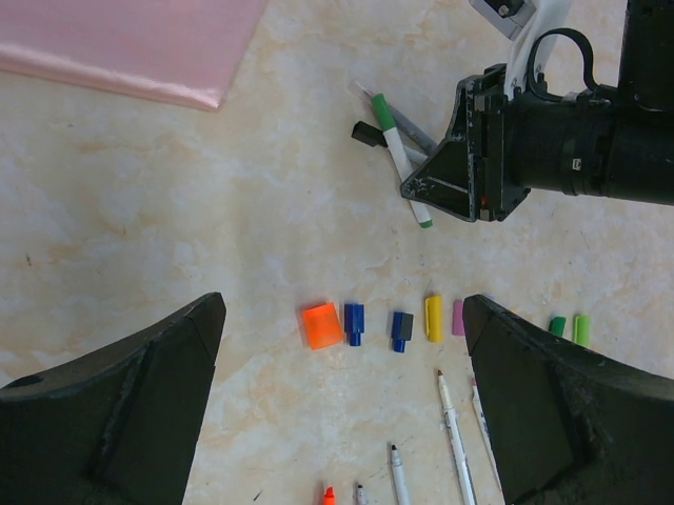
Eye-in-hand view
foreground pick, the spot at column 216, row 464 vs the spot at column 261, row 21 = spot at column 216, row 464
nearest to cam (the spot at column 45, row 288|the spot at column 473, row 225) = spot at column 45, row 288
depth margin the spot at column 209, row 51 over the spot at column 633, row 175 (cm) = 8.0
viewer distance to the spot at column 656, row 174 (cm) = 21.7
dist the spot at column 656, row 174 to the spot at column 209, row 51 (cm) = 30.1
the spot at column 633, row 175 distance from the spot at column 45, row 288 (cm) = 35.3
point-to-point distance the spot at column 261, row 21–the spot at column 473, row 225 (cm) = 26.2
